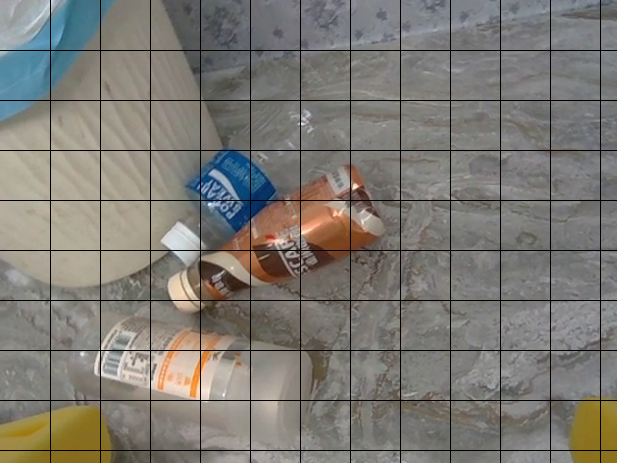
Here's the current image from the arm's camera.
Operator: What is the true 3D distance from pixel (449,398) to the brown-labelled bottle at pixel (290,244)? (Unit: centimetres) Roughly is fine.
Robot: 14 centimeters
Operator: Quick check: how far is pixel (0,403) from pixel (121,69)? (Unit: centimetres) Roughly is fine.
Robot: 27 centimeters
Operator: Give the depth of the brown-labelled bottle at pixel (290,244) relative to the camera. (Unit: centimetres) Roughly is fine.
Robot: 33 centimeters
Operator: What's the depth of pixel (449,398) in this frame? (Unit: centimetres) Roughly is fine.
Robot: 29 centimeters
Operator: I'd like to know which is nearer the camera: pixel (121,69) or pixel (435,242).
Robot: pixel (121,69)
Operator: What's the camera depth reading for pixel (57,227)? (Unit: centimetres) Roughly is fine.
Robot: 33 centimeters
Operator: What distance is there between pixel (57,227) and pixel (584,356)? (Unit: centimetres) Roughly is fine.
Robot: 36 centimeters
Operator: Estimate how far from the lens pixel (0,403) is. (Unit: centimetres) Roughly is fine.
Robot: 37 centimeters
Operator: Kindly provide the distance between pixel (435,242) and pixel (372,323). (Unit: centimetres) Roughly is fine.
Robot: 8 centimeters
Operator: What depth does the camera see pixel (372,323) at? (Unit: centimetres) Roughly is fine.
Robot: 33 centimeters
